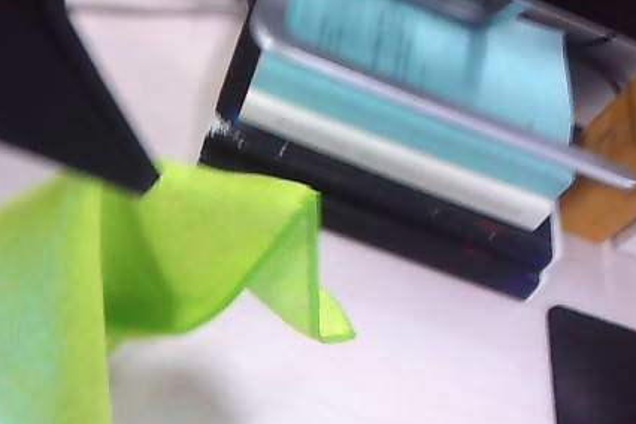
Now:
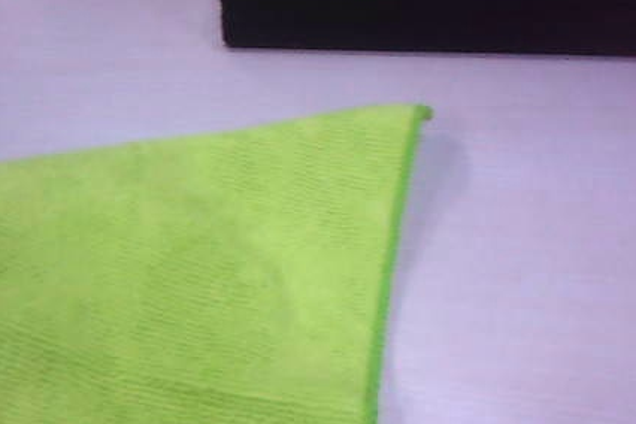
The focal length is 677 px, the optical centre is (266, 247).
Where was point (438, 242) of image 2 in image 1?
[270, 351]
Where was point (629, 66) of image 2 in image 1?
[407, 268]
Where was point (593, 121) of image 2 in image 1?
[373, 299]
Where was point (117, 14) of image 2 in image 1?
hidden
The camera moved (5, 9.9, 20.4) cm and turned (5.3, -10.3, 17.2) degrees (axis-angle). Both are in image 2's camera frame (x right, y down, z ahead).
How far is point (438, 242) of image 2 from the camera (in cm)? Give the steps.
Same point in image 1: (270, 351)
Lens distortion: small
Corrected for the turn = (270, 351) rotated by (-5.3, 10.3, -17.2) degrees = (434, 394)
Disparity in y = 394 − 242 = 152 px
Pixels from centre = 394 − 247 = 147 px
Depth = (focal length × move down − pixels from centre × move ahead) ÷ disparity = (677 × 9.9 − 147 × 20.4) ÷ 152 = (6702.3 − 2998.8) ÷ 152 = 3703.5 ÷ 152 = 24.4 cm
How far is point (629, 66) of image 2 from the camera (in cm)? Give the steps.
Same point in image 1: (407, 268)
Lens distortion: small
Corrected for the turn = (407, 268) rotated by (-5.3, 10.3, -17.2) degrees = (549, 269)
Disparity in y = 269 − 66 = 203 px
Pixels from centre = 269 − 247 = 22 px
Depth = (focal length × move down − pixels from centre × move ahead) ÷ disparity = (677 × 9.9 − 22 × 20.4) ÷ 203 = (6702.3 − 448.8) ÷ 203 = 6253.5 ÷ 203 = 30.8 cm
